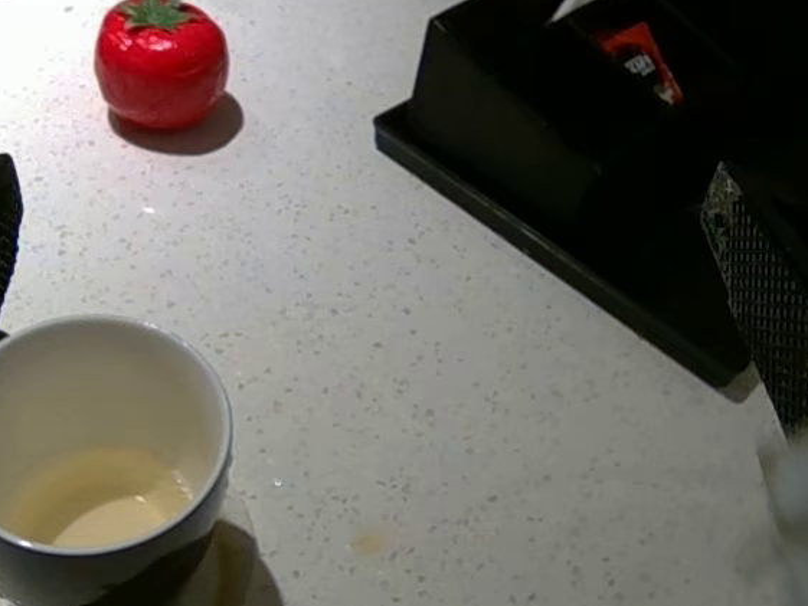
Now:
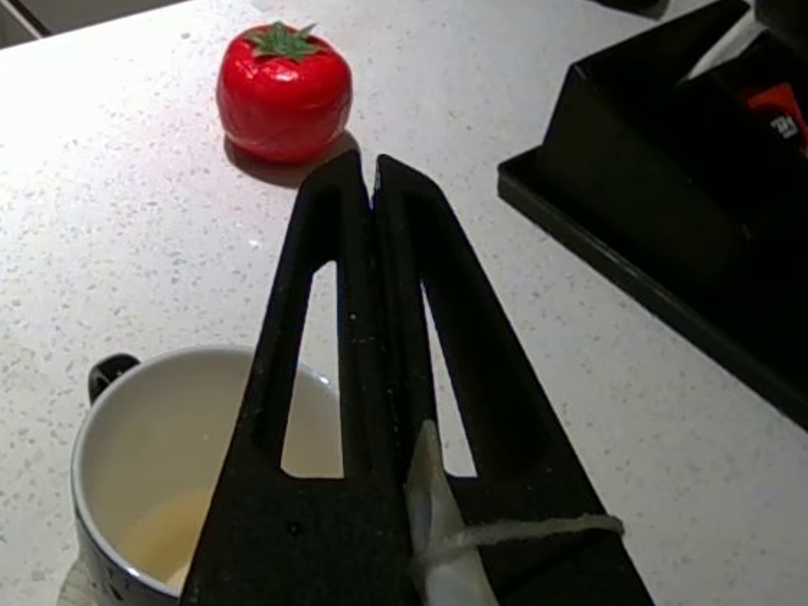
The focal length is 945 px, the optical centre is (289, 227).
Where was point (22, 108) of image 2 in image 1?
out of view
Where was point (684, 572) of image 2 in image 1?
[546, 489]
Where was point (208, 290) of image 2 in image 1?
[94, 259]
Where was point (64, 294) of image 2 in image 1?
out of view
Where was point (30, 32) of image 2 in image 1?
out of view
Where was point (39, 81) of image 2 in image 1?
out of view
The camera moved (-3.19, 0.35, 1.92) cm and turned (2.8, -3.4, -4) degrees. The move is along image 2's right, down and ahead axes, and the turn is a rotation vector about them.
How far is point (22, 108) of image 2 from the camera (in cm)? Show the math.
Same point in image 1: out of view, so can't triangulate
Depth: about 55.9 cm
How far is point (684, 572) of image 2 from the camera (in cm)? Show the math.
Same point in image 1: (546, 489)
Lens distortion: small
With the camera's turn undone = (546, 489) rotated by (-2.8, 3.4, 4) degrees = (590, 565)
Shift in x = 590 - 684 = -94 px
Pixels from centre = 590 - 289 = 301 px
Depth = (focal length * move right - pixels from centre * move ahead) / shift = (945 * (-3.19) - 301 * 1.92) / (-94) = (-3014.55 - 577.92) / (-94) = -3592.47 / (-94) = 38.2 cm
